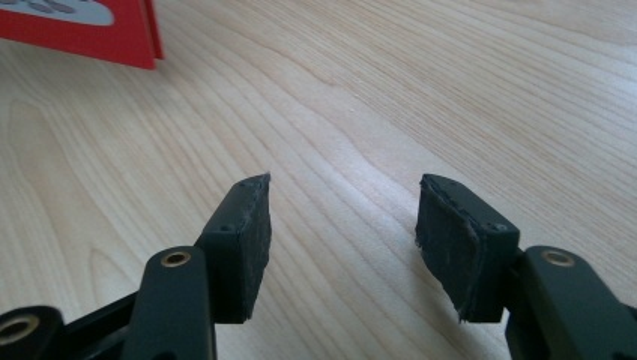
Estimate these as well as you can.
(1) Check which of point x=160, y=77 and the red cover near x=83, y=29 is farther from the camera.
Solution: point x=160, y=77
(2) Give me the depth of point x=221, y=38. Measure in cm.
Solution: 18.3
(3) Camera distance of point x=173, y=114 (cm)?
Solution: 16.6
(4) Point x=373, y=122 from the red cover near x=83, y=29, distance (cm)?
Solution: 14.3
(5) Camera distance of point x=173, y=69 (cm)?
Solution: 18.0
